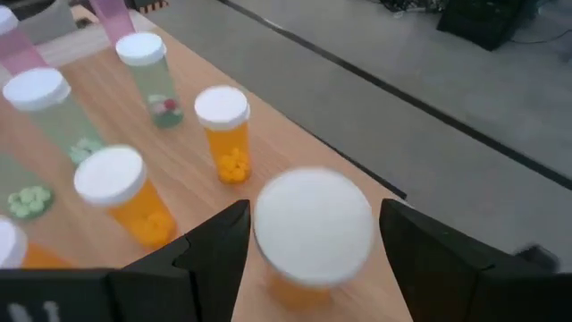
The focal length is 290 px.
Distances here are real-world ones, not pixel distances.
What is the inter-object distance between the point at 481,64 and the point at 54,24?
236.9 centimetres

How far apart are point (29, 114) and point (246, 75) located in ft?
5.666

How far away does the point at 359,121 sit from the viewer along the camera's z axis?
159.6 centimetres

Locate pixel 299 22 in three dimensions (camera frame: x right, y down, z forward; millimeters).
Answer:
(78, -1060, 2187)

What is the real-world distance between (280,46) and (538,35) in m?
2.068

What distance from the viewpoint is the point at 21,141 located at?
200 mm

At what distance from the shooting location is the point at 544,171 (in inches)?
57.28

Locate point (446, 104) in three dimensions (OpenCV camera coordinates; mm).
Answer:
(942, -349, 1723)

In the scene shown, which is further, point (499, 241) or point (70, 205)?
point (499, 241)

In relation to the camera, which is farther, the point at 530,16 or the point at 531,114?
the point at 530,16

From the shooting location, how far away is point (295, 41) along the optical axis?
79.99 inches

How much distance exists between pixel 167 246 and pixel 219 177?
122mm

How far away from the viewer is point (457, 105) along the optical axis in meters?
1.728

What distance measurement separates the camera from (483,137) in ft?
5.175

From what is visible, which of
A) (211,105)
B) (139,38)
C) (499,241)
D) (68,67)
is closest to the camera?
(211,105)

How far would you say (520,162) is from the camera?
148.1 centimetres

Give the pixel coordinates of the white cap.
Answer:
(313,223)

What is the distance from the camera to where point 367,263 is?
6.35 inches
